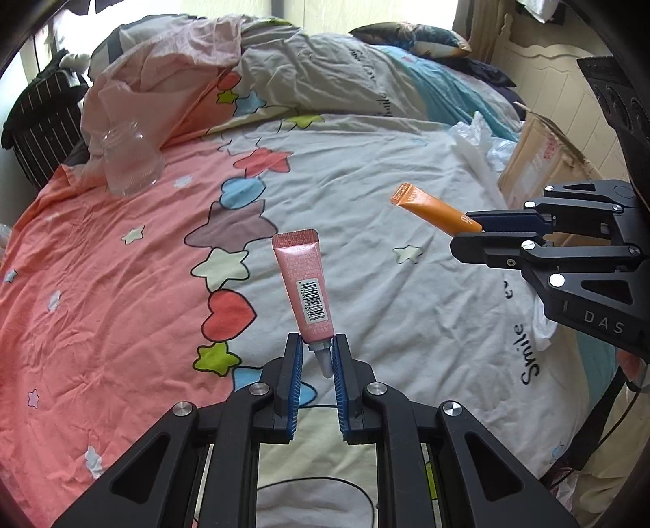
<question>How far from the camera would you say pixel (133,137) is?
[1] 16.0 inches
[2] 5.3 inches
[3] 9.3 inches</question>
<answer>[3] 9.3 inches</answer>
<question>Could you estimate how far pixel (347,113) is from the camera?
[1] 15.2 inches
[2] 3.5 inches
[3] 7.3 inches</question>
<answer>[1] 15.2 inches</answer>
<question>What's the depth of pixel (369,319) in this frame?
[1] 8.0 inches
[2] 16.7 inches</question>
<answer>[1] 8.0 inches</answer>
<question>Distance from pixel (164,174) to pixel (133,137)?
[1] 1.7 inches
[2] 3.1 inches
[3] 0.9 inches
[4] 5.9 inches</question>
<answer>[2] 3.1 inches</answer>
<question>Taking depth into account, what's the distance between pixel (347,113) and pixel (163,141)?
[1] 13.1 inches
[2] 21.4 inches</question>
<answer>[1] 13.1 inches</answer>
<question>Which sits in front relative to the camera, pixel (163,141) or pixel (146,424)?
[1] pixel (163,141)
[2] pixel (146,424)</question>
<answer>[2] pixel (146,424)</answer>
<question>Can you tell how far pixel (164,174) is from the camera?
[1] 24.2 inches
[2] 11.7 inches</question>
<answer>[2] 11.7 inches</answer>
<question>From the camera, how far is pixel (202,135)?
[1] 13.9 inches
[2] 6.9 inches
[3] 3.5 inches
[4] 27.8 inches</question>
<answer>[1] 13.9 inches</answer>
